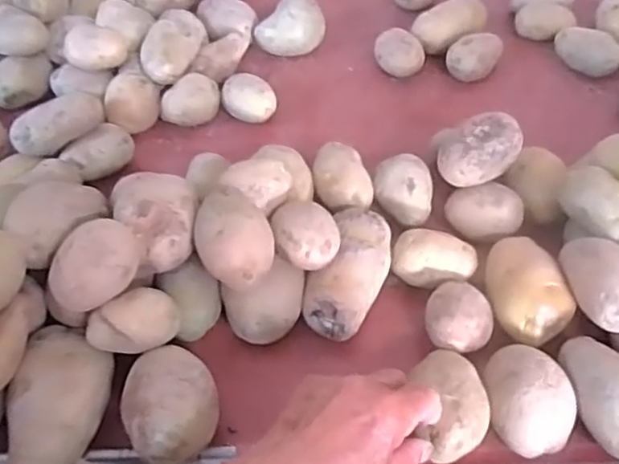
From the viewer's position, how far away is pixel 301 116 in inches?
26.35

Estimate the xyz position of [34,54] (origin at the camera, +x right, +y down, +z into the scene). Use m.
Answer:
(-0.290, -0.188, 0.663)

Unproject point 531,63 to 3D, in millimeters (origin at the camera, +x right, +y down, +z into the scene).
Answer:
(260, -197, 738)

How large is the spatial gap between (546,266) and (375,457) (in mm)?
223

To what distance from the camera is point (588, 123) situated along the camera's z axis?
27.08 inches

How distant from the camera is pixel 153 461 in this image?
15.14 inches

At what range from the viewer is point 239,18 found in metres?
0.707

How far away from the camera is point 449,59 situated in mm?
688

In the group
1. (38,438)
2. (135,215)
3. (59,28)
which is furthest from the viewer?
(59,28)

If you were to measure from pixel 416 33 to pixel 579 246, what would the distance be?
339 mm

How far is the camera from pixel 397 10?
793mm

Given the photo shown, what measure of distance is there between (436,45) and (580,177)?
0.278 m

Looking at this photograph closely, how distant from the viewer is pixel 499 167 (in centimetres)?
52.9

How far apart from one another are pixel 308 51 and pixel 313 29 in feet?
0.084

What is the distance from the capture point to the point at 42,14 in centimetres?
67.2

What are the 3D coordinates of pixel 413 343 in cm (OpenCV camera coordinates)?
(8.4, 9.1, 50.8)

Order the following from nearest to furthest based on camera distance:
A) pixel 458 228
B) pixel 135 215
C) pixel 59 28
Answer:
pixel 135 215, pixel 458 228, pixel 59 28

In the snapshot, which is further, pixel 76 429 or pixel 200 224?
pixel 200 224

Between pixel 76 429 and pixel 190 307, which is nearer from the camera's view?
pixel 76 429

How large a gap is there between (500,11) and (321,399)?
619mm

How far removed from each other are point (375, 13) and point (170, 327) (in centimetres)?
51.5

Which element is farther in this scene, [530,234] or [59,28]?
[59,28]

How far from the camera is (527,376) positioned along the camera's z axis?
428 mm
